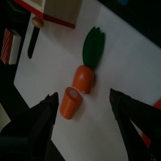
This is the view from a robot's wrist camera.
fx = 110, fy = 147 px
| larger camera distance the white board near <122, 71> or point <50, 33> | Point <50, 33>. |
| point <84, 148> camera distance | 24.4 cm. |
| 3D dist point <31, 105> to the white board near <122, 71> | 26.1 cm. |
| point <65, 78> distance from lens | 25.6 cm. |
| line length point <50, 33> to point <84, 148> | 21.5 cm. |
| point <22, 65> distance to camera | 33.1 cm. |
